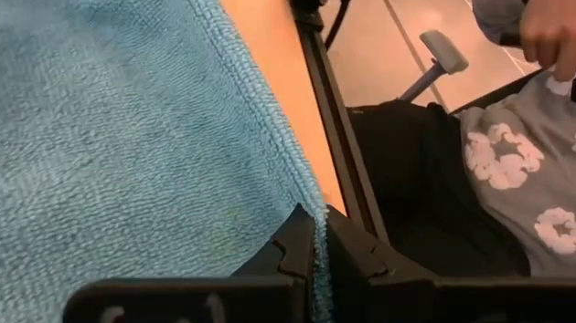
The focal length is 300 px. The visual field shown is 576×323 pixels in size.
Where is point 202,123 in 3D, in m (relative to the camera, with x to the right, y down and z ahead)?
(-0.038, -0.017, 0.131)

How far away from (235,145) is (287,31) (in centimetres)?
11.3

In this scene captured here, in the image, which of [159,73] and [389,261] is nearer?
[389,261]

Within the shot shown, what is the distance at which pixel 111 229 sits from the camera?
100 millimetres

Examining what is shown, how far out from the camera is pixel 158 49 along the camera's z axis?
0.463 feet

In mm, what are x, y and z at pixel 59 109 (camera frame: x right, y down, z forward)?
(-88, -20, 113)

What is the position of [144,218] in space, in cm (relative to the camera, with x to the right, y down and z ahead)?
(-5.1, 2.0, 10.6)

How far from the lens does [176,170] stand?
119mm

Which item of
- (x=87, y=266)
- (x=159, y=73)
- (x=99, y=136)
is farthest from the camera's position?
(x=159, y=73)

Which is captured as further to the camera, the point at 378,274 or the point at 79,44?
the point at 79,44

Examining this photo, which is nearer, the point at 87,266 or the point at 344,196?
the point at 87,266

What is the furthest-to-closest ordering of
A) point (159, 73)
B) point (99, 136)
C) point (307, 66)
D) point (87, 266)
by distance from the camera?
point (307, 66)
point (159, 73)
point (99, 136)
point (87, 266)

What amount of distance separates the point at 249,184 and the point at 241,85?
0.040 metres

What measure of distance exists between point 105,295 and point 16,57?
0.130m

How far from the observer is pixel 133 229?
0.103 m

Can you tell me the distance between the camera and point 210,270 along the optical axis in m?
0.106

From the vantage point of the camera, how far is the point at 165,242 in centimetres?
10.5

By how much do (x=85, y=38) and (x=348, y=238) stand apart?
141 mm

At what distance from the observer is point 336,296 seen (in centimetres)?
8.0

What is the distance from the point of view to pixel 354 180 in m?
0.161

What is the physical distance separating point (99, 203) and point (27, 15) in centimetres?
9.1

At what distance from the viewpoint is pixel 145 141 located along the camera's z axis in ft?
0.394

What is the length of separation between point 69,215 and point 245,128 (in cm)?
6.8
